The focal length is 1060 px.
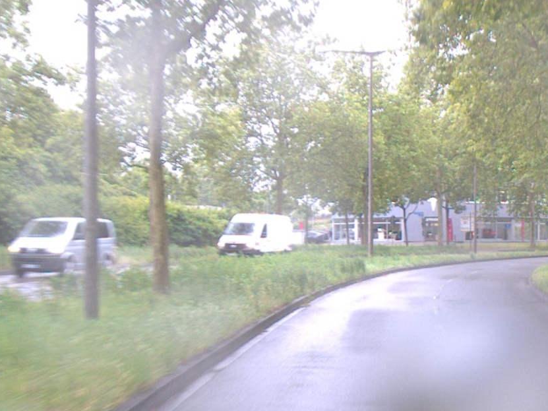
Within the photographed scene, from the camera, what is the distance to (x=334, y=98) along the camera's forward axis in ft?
230

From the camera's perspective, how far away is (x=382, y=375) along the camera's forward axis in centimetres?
1176

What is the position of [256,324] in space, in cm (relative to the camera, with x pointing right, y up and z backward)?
(-26, -177, -1662)

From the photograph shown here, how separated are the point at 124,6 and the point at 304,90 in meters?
47.6

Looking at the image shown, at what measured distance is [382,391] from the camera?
10407 millimetres

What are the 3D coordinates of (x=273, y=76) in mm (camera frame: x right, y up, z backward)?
(-14, 7935, -69247)

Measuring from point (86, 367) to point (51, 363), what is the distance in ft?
2.40

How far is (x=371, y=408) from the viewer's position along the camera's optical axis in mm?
9574

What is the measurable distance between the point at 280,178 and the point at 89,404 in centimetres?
6197

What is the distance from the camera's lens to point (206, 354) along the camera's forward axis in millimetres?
12493

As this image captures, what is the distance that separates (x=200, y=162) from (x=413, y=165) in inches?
1001

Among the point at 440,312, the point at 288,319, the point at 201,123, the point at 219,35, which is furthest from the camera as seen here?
the point at 201,123

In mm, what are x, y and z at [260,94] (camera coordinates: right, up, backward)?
(-794, 6586, -66298)

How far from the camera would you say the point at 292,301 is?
21.8 m

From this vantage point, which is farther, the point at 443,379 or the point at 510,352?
the point at 510,352

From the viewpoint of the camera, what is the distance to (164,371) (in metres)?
10.5

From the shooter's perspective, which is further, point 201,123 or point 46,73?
point 201,123

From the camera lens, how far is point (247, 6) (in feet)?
77.1

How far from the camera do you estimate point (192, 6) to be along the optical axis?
80.8 ft

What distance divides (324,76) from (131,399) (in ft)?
205

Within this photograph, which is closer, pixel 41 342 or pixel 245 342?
pixel 41 342

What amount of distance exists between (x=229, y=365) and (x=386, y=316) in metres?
8.28

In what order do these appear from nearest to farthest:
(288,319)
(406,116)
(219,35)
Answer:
(288,319) < (219,35) < (406,116)
